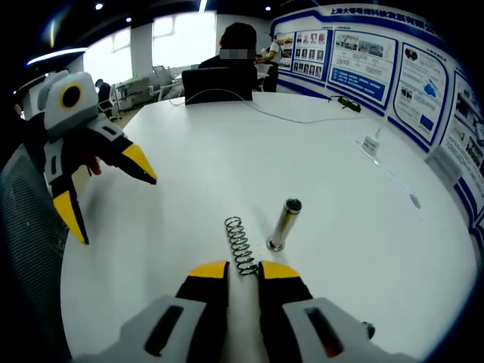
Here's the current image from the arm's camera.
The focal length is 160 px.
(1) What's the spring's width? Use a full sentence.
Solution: To grasp the spring, the gripper must open about 1.7 centimetres.
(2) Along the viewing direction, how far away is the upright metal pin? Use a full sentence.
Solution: From the lens, the upright metal pin is about 10.7 centimetres away.
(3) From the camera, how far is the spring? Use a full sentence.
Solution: Along the camera's viewing axis, the spring is 14.0 centimetres out.
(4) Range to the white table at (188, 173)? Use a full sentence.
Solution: Seen from the camera, the white table lies at a depth of 20.2 centimetres.
